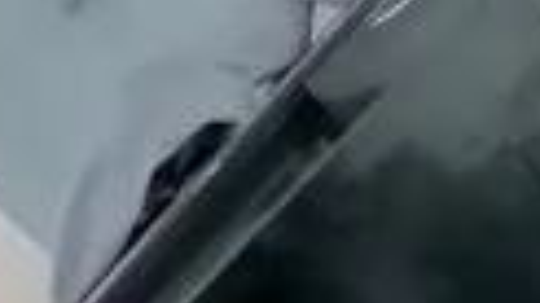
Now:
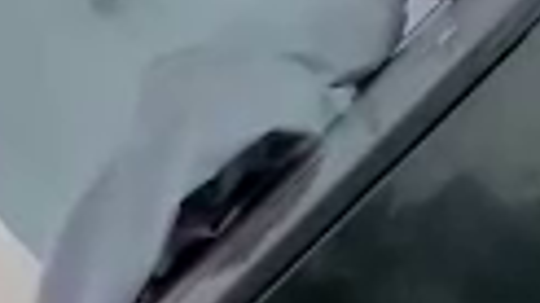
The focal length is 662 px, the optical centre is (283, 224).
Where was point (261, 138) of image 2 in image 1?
[199, 130]
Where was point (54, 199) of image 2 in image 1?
[53, 194]
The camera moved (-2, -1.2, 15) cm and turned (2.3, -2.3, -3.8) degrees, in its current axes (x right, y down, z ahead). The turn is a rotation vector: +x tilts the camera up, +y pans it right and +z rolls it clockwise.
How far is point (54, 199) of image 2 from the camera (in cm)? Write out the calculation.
Match in image 1: (53, 194)
Lens distortion: too large to triangulate
Depth ≈ 97.5 cm
